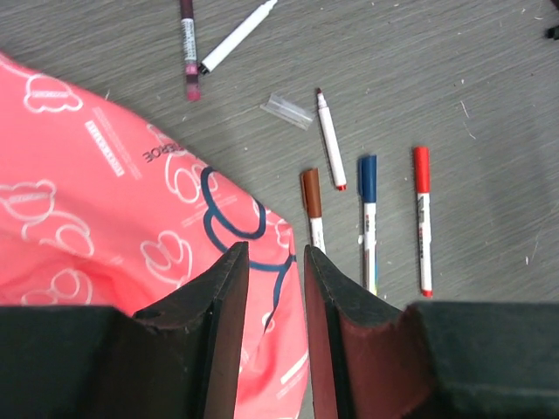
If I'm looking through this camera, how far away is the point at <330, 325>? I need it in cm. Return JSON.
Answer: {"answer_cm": 7.4}
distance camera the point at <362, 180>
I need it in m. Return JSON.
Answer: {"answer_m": 0.301}
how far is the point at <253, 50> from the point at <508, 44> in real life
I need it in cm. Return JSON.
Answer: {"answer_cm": 23.9}
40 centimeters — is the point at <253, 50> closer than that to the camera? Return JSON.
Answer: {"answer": true}
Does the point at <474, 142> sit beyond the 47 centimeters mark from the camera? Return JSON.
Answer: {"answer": false}
